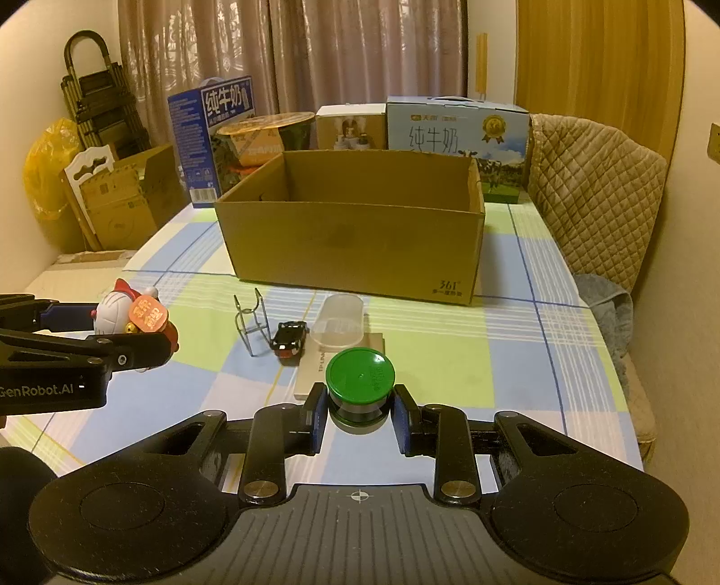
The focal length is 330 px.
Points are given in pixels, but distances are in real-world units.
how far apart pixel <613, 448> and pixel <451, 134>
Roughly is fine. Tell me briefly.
It comes to 0.55m.
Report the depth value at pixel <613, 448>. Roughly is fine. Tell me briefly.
It's roughly 0.24m from the lens.
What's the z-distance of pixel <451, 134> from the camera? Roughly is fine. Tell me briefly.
About 0.54m from the camera.
